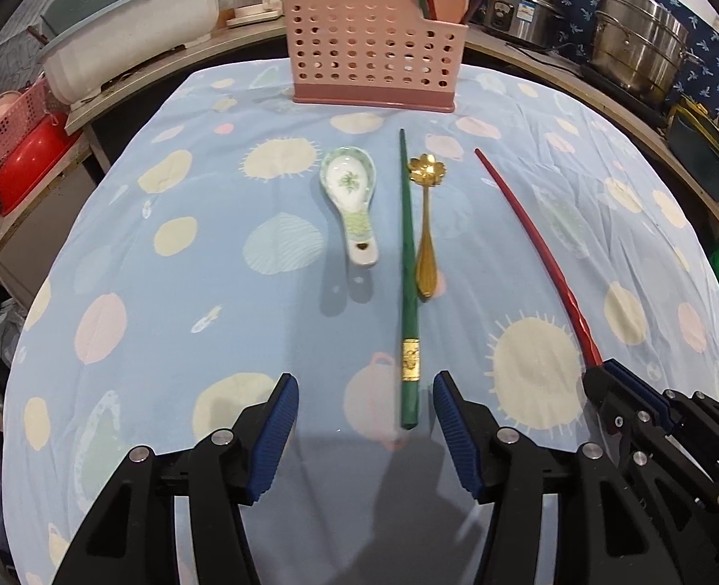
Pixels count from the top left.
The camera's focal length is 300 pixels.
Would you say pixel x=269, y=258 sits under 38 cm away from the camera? yes
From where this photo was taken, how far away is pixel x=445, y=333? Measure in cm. 14.3 cm
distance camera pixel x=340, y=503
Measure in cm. 10.0 cm
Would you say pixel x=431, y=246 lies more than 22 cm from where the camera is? no
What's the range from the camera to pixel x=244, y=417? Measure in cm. 8.7 cm
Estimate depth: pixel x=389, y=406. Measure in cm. 12.4 cm
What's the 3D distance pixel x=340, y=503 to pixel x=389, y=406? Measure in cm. 4.7 cm
